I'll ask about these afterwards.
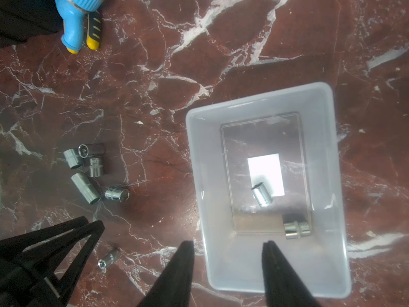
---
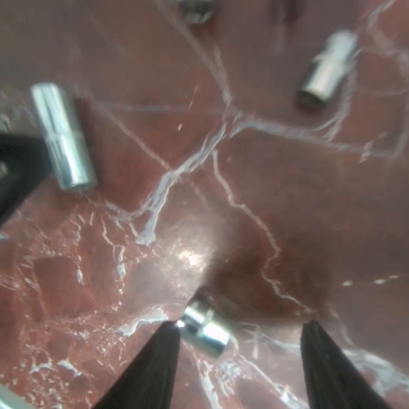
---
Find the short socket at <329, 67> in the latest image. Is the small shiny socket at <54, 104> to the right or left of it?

Left.

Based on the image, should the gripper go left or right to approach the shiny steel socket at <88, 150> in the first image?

Left.

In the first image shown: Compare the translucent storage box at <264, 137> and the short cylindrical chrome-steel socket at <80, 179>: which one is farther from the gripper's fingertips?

The short cylindrical chrome-steel socket.

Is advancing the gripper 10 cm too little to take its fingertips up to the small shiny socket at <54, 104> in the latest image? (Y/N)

N.

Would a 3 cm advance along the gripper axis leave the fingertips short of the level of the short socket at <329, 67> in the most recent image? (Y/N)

Y.

